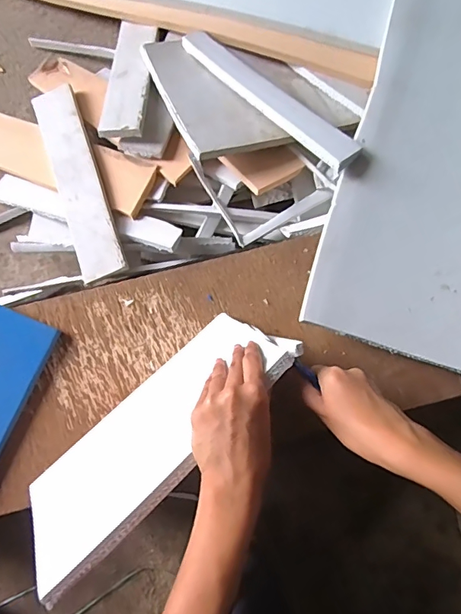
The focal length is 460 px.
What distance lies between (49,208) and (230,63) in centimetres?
30.1

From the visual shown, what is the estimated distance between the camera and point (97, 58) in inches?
26.43

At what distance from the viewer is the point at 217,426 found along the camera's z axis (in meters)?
0.371

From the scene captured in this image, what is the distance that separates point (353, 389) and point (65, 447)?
32.7cm

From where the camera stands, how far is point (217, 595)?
0.314m

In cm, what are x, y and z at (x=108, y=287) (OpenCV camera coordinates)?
(-14.6, -2.4, 54.7)

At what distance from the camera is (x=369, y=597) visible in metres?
0.553

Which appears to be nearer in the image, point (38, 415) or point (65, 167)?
point (38, 415)

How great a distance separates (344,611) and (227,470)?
33.0 centimetres

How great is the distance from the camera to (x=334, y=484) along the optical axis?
1.977 ft

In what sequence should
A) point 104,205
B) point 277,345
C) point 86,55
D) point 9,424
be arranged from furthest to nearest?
1. point 86,55
2. point 104,205
3. point 9,424
4. point 277,345

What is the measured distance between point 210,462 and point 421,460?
161 mm

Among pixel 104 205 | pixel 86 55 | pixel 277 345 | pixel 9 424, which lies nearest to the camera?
pixel 277 345

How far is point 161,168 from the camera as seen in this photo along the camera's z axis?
589 millimetres

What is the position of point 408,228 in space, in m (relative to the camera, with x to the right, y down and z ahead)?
(0.209, -0.092, 0.534)

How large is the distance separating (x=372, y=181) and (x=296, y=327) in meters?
0.195

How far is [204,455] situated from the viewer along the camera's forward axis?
0.372 m

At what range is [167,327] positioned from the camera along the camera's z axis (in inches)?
21.31

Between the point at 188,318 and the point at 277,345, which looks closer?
the point at 277,345

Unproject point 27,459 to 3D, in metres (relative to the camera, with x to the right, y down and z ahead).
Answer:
(-0.228, 0.171, 0.515)

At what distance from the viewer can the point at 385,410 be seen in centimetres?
38.0

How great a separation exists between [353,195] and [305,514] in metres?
0.404
